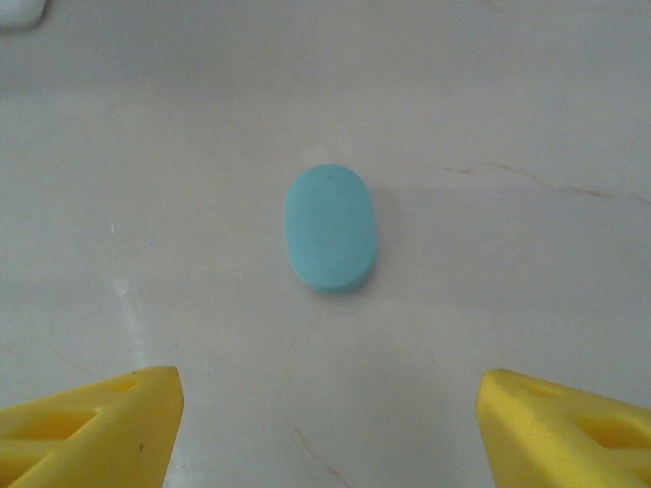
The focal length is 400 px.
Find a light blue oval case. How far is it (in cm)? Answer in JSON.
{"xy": [331, 229], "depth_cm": 17.6}
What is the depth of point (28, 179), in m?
0.232
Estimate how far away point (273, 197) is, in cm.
21.0
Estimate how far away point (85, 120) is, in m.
0.241
